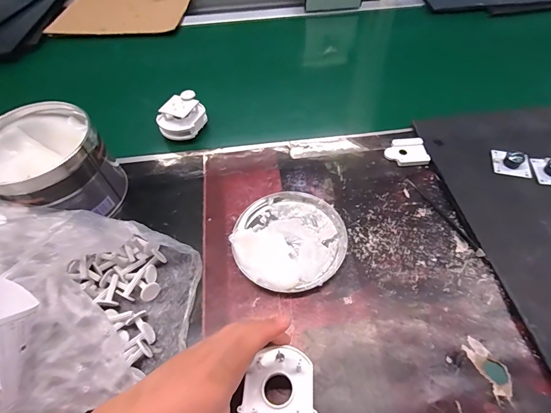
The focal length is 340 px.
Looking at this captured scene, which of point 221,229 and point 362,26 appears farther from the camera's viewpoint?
point 362,26

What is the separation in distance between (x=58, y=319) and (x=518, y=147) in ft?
1.926

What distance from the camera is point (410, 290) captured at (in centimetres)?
35.0

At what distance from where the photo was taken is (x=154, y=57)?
761 mm

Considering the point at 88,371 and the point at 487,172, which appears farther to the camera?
the point at 487,172

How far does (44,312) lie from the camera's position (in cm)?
31.2

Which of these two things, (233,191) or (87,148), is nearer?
(87,148)

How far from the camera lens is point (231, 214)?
42.1 centimetres

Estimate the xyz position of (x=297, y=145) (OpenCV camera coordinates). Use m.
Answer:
(0.032, -0.089, 0.489)

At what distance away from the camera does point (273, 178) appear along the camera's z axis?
0.453 m

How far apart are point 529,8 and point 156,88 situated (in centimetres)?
84.5

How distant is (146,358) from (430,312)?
28.4 cm

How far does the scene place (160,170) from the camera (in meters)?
0.471

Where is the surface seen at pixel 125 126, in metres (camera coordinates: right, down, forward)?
(-0.370, -0.197, 0.845)

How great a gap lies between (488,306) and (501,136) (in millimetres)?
265

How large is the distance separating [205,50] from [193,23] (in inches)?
2.85

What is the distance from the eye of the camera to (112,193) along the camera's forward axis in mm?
423

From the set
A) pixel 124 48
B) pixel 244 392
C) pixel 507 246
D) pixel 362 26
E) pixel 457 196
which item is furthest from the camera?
pixel 362 26

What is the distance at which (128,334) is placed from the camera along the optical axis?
34.4 cm

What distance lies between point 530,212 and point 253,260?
0.331 meters

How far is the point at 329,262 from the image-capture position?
1.226ft

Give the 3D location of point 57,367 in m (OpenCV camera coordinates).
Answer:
(-0.190, 0.141, 0.300)

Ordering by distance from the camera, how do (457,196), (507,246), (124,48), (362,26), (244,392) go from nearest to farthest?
(244,392) → (507,246) → (457,196) → (124,48) → (362,26)
